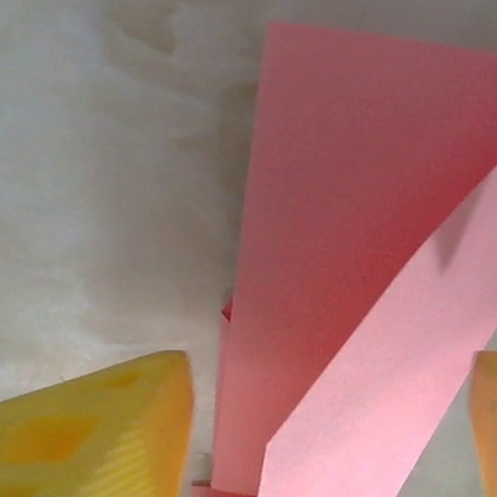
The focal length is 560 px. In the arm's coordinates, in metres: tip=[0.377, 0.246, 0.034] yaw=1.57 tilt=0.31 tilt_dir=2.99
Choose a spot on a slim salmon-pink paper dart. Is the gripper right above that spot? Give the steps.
Slim salmon-pink paper dart: at (343, 190)
Where the gripper would land: (331, 372)
Error right in the picture ≈ 0.003 m
Error up in the picture ≈ 0.029 m
Picture right, in the arm's axes = (cos(yaw), sin(yaw)) = (cos(1.57), sin(1.57)) = (0.001, 1.000)
Picture up, in the arm's axes = (-sin(yaw), cos(yaw)) = (-1.000, 0.001)
Move = error right · picture right + error up · picture up = 0.003 · (0.001, 1.000) + 0.029 · (-1.000, 0.001) = (-0.029, 0.003) m
New position = tip + move = (0.377, 0.246) + (-0.029, 0.003) = (0.348, 0.249) m
Distance to move = √((-0.029)² + 0.003²) = 0.029 m
Lined up (within 0.02 m)? 0.029 ≥ 0.02, so no
